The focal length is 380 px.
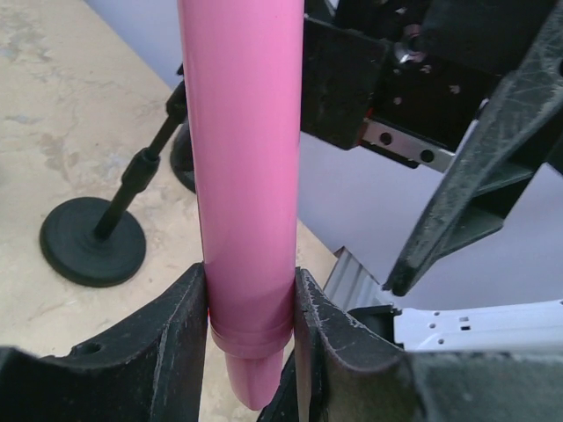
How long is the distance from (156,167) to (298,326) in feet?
0.828

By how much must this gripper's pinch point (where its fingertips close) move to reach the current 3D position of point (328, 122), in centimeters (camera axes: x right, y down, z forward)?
(3.4, -6.7, 2.9)

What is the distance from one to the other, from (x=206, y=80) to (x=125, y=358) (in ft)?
0.221

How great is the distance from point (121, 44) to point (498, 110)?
0.716 metres

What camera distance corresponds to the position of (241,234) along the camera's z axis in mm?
112

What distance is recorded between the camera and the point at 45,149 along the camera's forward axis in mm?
441

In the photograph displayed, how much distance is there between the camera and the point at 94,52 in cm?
60.9

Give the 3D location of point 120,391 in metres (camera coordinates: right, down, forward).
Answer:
(-0.025, 0.028, 0.058)

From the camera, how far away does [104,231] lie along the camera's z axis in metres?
0.393

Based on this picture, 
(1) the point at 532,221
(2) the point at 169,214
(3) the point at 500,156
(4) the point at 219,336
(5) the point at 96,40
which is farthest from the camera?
(5) the point at 96,40

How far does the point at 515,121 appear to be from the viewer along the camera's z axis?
0.109 meters

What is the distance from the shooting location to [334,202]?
69.0cm

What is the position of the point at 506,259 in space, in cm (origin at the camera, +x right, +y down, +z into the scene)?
(36.0, 7.8, 61.0)

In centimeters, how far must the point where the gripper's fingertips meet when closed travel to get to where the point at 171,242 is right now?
35.6

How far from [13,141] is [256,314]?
436 millimetres

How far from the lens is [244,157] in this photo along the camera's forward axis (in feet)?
0.336

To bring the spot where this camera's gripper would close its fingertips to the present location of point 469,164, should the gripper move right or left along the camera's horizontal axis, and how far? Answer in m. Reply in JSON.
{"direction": "right", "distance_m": 0.066}

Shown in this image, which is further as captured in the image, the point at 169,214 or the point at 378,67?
the point at 169,214

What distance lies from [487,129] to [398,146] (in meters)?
0.063

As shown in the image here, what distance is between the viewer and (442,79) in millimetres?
158

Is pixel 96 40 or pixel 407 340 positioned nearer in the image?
pixel 407 340

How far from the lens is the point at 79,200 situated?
41.4 cm

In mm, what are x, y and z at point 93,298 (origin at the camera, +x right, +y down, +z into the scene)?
(-190, 89, 375)

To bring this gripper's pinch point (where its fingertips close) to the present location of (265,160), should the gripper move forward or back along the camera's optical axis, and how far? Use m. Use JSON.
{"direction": "back", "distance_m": 0.044}

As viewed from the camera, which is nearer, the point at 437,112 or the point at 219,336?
the point at 219,336

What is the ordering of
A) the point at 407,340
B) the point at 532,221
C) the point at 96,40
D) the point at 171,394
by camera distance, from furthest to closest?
the point at 96,40 → the point at 532,221 → the point at 407,340 → the point at 171,394

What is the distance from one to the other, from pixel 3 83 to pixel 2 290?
0.282 metres
